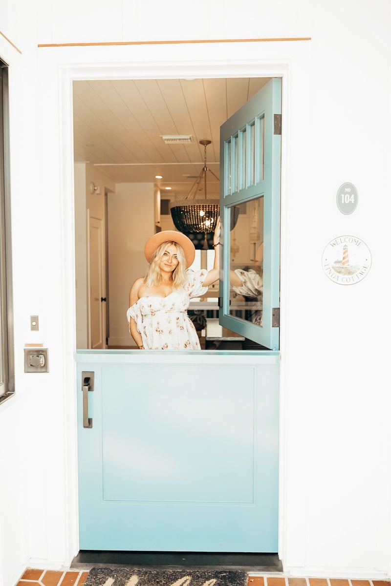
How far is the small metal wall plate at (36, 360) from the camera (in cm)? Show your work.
Endpoints: (36, 347), (36, 373)
True span ≈ 11.5 cm
Span in the image = 373 - 347 = 26 px
Focal length ≈ 460 px
Depth = focal length × true span / span in the image = 460 × 11.5 / 26 = 203.5 cm
